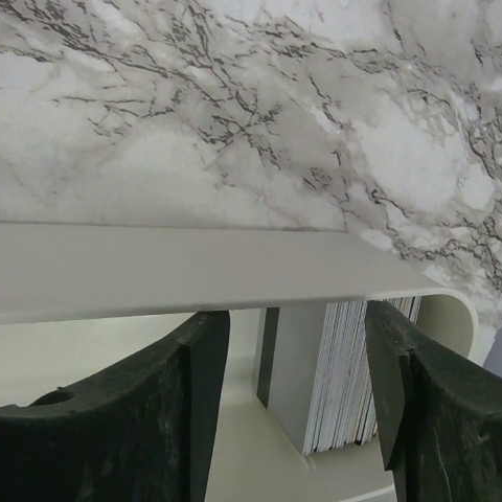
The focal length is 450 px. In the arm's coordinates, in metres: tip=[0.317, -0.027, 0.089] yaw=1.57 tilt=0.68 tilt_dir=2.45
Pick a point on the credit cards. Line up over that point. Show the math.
Credit cards: at (347, 360)
Going straight down, the gripper lands at: (298, 309)
Error right in the image ≈ 0.035 m
Error up in the image ≈ -0.046 m
Image right, in the arm's axes = (cos(yaw), sin(yaw)) = (cos(1.57), sin(1.57)) = (0.001, 1.000)
Image up, in the arm's axes = (-sin(yaw), cos(yaw)) = (-1.000, 0.001)
Move = error right * image right + error up * image up = 0.035 * (0.001, 1.000) + (-0.046) * (-1.000, 0.001) = (0.046, 0.035) m
Target = tip + move = (0.317, -0.027) + (0.046, 0.035) = (0.363, 0.008) m
Distance to move = sqrt(0.046^2 + 0.035^2) = 0.058 m
Already lined up (within 0.02 m)? 0.058 >= 0.02, so no
